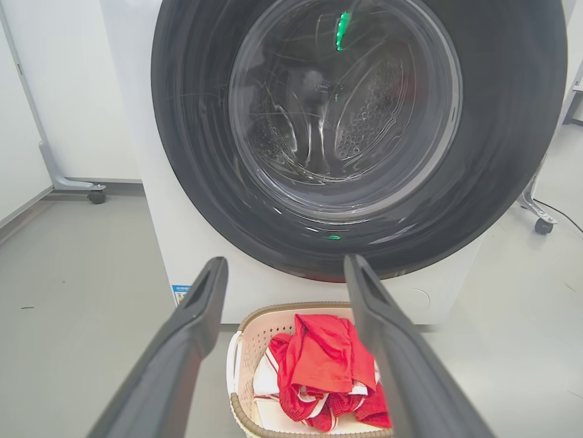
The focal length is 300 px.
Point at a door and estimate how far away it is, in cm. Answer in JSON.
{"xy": [196, 150], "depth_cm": 38.8}
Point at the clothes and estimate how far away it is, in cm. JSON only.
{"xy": [323, 359], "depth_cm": 42.1}
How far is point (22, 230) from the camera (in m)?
0.850
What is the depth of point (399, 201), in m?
0.423
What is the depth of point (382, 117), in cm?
42.9
